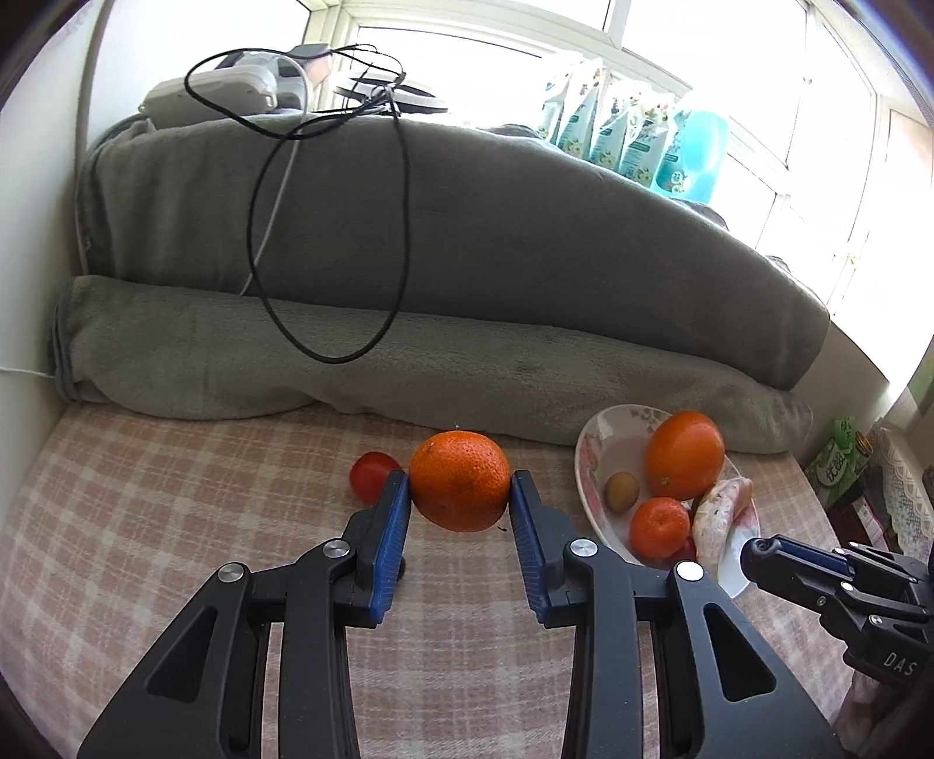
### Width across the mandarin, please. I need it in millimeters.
32 millimetres.

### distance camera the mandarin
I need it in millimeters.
107 millimetres.

